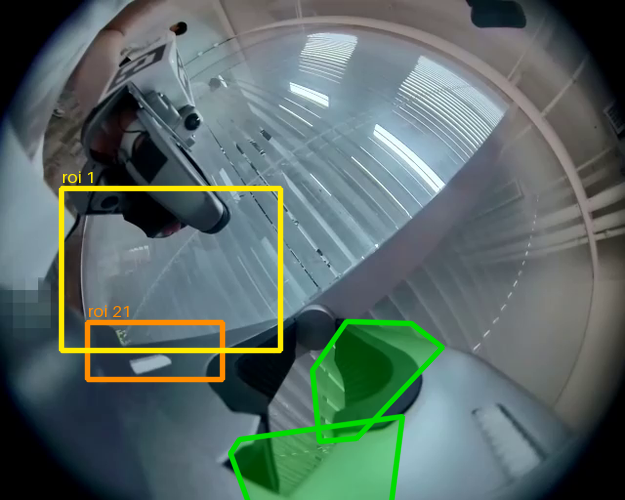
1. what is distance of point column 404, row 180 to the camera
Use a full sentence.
Looking through the camera, point column 404, row 180 is about 0.151 m away.
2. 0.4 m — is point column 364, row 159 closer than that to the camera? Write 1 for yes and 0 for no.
1
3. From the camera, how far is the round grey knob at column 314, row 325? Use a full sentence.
Looking through the camera, the round grey knob at column 314, row 325 is about 0.100 m away.
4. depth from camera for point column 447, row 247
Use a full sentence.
In this image, the depth of point column 447, row 247 is roughly 0.123 m.
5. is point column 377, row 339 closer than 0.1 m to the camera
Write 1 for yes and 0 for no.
1
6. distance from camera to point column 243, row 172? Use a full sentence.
Measured from the camera, point column 243, row 172 is 0.182 m away.
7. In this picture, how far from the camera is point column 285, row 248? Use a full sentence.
The range from the camera to point column 285, row 248 is 0.156 m.
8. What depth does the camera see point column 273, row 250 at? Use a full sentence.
In this image, the depth of point column 273, row 250 is roughly 0.157 m.
